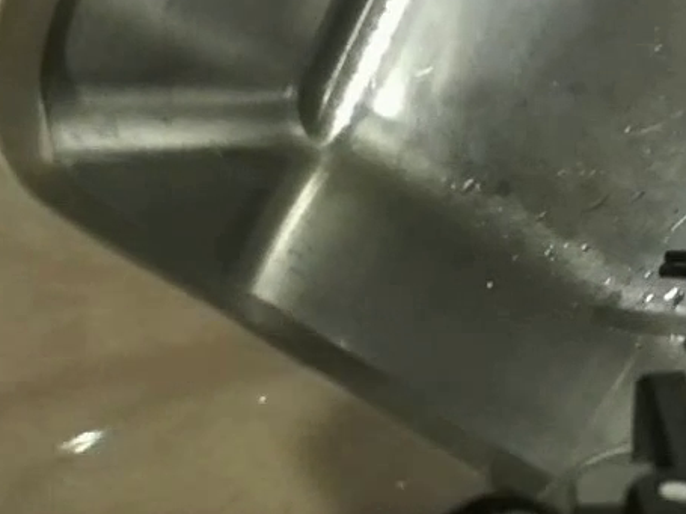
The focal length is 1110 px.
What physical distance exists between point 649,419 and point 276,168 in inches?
11.40

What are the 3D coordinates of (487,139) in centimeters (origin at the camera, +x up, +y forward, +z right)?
(4.5, 42.8, 5.6)

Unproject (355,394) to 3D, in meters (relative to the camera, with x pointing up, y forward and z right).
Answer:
(-0.032, 0.261, 0.003)

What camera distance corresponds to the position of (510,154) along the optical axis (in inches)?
16.76

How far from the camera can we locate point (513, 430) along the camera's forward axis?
0.42 meters

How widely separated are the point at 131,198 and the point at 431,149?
0.15 metres

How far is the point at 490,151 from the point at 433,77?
36 millimetres

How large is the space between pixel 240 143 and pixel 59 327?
125 mm

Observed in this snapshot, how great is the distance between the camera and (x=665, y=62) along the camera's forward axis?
1.322 ft

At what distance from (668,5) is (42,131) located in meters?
0.23

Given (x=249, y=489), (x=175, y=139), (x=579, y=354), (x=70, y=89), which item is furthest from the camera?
(x=579, y=354)

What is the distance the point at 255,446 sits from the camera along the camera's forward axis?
0.888ft

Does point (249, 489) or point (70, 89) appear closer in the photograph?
point (249, 489)

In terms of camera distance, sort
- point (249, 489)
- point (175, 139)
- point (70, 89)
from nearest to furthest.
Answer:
point (249, 489), point (70, 89), point (175, 139)

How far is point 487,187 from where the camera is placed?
428mm

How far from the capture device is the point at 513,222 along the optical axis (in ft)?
1.39

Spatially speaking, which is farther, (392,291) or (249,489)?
(392,291)

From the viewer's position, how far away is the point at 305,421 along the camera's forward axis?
0.27m

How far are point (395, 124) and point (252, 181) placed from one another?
6.4 cm

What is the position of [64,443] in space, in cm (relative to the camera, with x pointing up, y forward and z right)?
(-4.7, 29.1, -6.8)

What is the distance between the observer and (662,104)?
1.327ft

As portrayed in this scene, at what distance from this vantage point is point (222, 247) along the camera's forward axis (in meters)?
0.41
